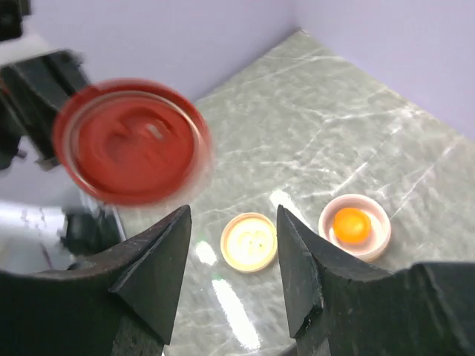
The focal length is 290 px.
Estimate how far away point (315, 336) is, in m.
0.074
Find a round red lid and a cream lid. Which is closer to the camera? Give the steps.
Round red lid: at (130, 141), depth ≈ 24.3 cm
Cream lid: at (251, 242), depth ≈ 58.8 cm
Depths: 24.3 < 58.8
Closer: round red lid
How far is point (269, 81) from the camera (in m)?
0.795
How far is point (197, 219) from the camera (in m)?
0.664
